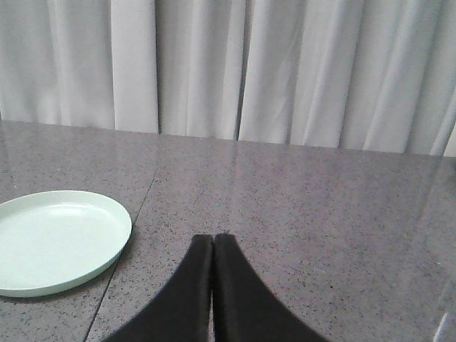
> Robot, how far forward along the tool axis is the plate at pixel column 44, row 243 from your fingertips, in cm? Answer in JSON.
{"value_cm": 27.0}
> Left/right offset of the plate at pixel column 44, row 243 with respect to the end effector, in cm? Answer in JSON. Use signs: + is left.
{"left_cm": 19.3}
